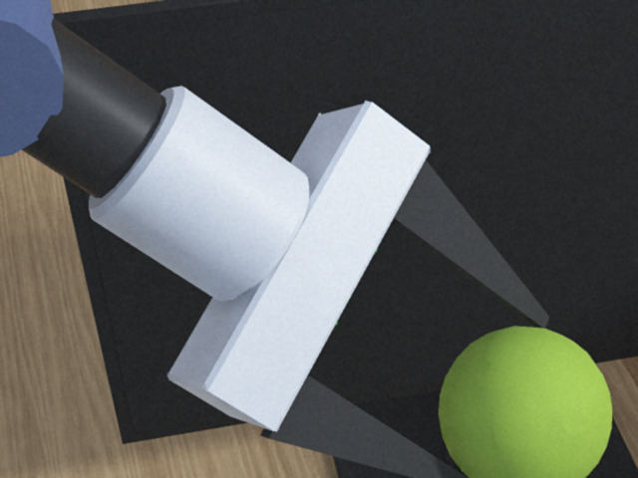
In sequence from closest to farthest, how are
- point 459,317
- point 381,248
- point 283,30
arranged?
point 283,30, point 381,248, point 459,317

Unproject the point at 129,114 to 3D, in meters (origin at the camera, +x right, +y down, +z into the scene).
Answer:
(-0.069, -0.045, 0.415)

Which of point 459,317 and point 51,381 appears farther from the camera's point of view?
point 51,381

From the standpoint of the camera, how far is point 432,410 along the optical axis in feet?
2.95

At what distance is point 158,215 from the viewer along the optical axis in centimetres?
41.9

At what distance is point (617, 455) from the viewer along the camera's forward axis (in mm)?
866

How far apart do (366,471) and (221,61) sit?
1.348ft

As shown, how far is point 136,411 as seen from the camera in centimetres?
71.8

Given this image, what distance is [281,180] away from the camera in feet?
1.43

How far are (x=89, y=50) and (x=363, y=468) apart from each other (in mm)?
517

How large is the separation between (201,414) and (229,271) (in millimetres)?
319

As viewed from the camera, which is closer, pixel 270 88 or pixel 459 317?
pixel 270 88

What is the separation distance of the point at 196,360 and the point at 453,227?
127 mm

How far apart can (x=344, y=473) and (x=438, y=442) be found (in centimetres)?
7.7

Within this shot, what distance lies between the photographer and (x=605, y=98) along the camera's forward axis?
61.6 cm

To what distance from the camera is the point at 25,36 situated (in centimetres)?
38.1

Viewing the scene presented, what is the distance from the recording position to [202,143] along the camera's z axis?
420 mm

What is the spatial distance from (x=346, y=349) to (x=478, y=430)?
24.2cm

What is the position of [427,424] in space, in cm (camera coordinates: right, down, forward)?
(8.4, 14.4, 88.9)

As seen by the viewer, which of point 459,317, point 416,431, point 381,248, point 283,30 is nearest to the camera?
point 283,30

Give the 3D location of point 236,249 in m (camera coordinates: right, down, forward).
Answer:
(-0.031, 0.004, 0.428)

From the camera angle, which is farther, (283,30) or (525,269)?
(525,269)

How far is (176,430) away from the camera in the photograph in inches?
29.13
